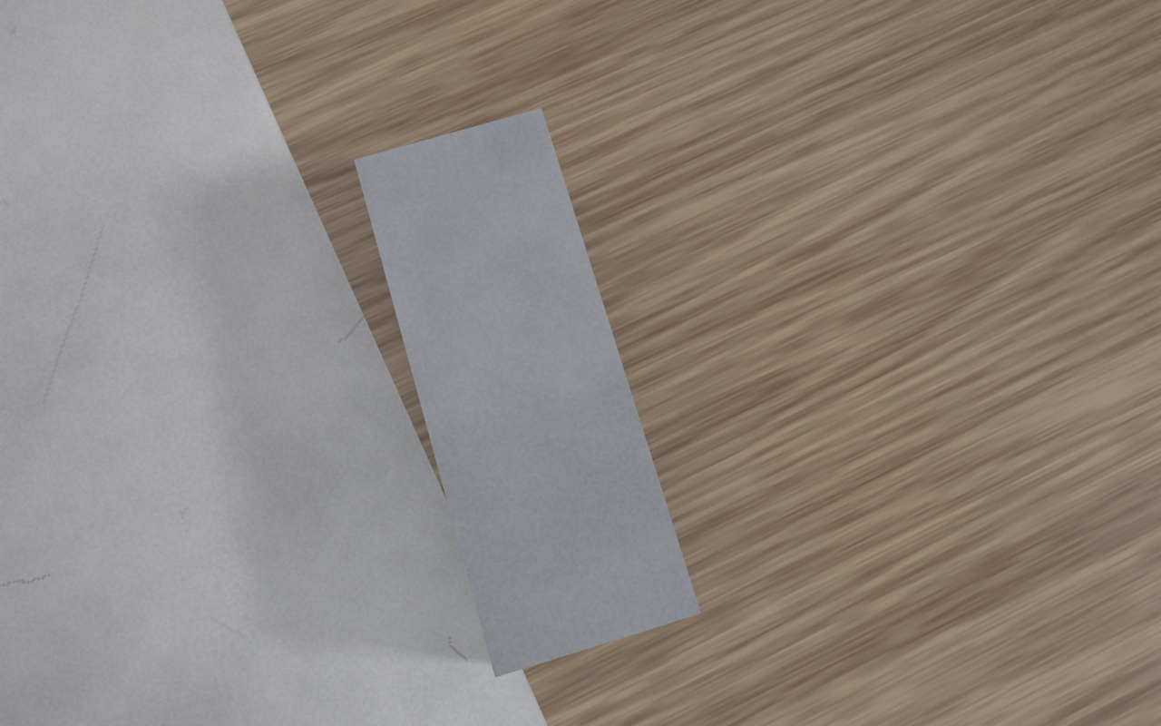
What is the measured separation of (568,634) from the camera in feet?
0.63

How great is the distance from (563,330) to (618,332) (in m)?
0.04

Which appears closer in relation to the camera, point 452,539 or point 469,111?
point 452,539

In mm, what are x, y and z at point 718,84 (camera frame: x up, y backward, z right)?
(66, -254, 33)

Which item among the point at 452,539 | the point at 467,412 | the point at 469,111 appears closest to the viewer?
the point at 467,412

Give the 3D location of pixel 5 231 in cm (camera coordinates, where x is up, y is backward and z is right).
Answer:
(3.0, -24.6, -13.3)

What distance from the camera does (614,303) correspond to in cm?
24.2

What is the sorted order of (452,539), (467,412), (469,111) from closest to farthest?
1. (467,412)
2. (452,539)
3. (469,111)

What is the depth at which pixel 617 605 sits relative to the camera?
0.630ft

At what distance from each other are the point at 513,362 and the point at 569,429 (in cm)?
1.7

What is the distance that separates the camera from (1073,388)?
23.9 cm

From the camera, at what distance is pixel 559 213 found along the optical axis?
0.21m

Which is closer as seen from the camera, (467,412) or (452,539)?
(467,412)

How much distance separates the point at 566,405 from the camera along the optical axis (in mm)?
200

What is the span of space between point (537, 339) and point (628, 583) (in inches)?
1.90

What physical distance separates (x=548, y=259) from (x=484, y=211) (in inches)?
0.62

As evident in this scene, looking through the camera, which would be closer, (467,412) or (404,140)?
(467,412)

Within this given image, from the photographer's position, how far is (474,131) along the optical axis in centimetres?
21.2

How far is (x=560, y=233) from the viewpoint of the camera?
20.7cm

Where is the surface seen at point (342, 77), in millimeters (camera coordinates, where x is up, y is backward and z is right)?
(68, -254, -57)

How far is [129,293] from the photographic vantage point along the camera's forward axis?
24.3cm

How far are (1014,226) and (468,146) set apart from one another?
0.13 meters
